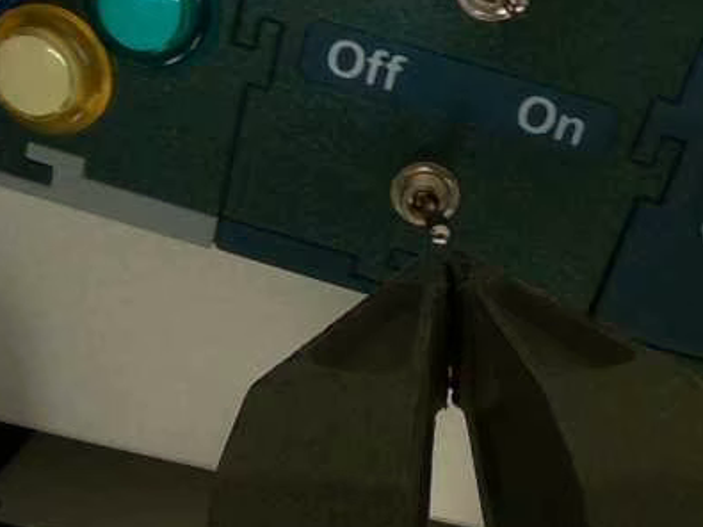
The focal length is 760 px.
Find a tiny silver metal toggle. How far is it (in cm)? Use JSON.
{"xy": [429, 196], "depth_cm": 18.7}
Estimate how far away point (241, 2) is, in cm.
17.9
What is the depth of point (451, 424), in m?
0.306
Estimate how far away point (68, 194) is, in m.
0.200
